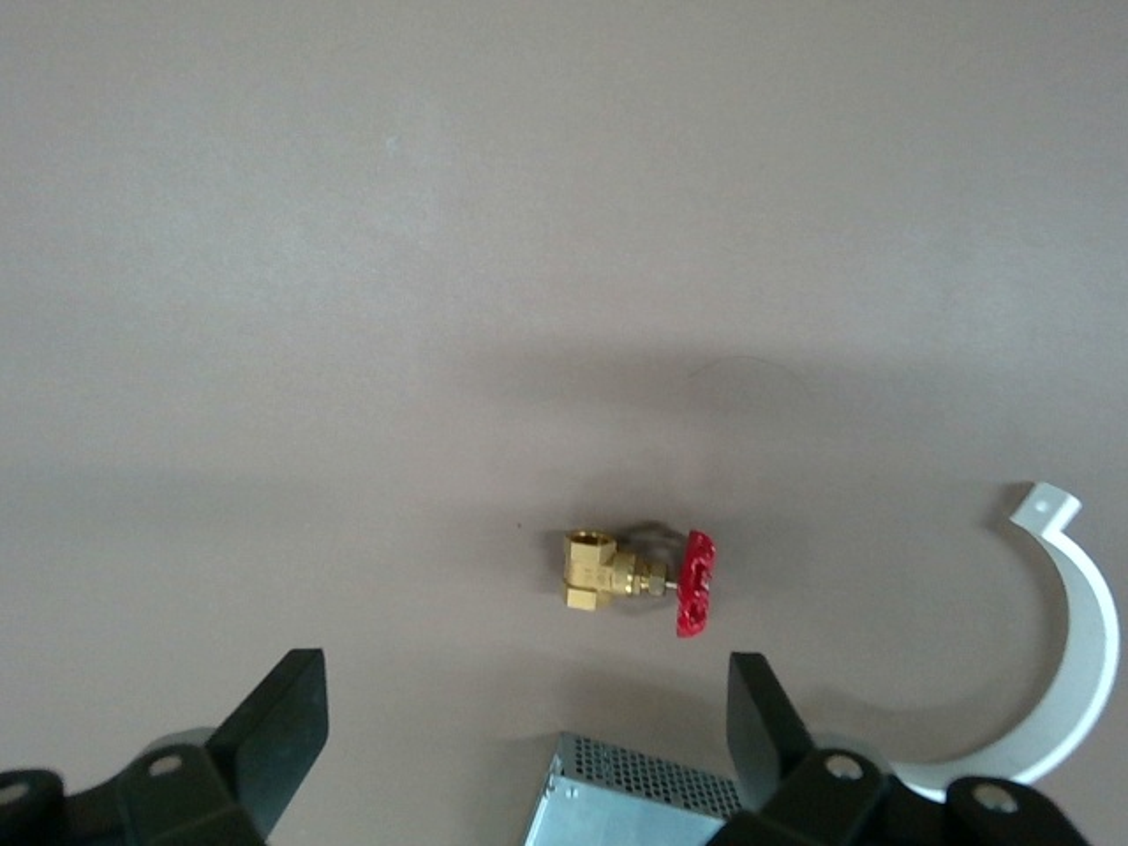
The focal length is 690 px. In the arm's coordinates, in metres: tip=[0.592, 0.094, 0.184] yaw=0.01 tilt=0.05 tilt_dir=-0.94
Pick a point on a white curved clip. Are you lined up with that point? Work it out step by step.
White curved clip: at (1070, 705)
Going straight down, the gripper lands at: (539, 504)
Offset right in the image: about 0.281 m
Offset up in the image: about -0.117 m
Image right, in the arm's axes = (cos(yaw), sin(yaw)) = (cos(0.01), sin(0.01)) = (1.000, 0.010)
Image up, in the arm's axes = (-sin(yaw), cos(yaw)) = (-0.010, 1.000)
Move = offset right * image right + offset up * image up = 0.281 * (1.000, 0.010) + (-0.117) * (-0.010, 1.000) = (0.282, -0.114) m
Goal = tip + move = (0.592, 0.094) + (0.282, -0.114) = (0.874, -0.020) m
Distance to move = sqrt(0.282^2 + (-0.114)^2) = 0.304 m
Lined up (within 0.02 m)? 0.304 >= 0.02, so no
